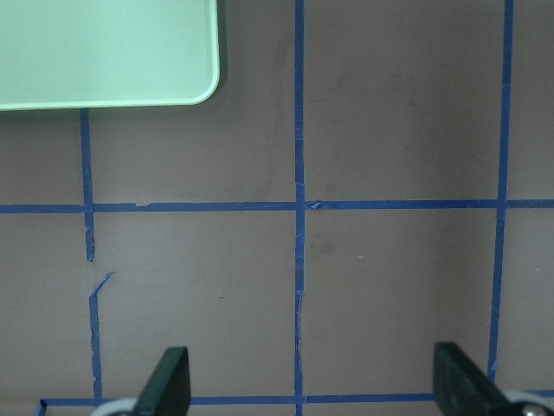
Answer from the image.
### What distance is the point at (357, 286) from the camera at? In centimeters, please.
Roughly 47.9 cm from the viewpoint.

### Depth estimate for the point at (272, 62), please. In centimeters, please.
44.8 cm from the camera.

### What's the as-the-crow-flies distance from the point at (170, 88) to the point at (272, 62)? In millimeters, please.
Best guess: 116 mm.

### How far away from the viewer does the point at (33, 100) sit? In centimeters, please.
Roughly 44.6 cm.

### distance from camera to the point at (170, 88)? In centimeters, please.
It's 44.7 cm away.

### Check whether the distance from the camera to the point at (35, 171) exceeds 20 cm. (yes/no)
Yes

